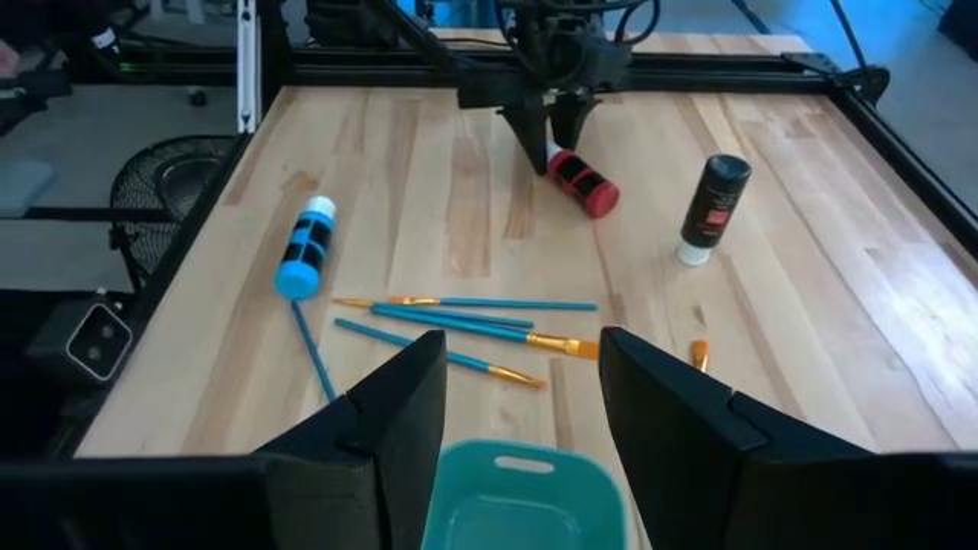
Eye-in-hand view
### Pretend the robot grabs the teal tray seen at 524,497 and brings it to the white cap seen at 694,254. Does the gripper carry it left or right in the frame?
Right.

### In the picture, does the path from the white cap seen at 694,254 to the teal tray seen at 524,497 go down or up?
Down.

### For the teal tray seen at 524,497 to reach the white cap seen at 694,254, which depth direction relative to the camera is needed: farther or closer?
Farther.

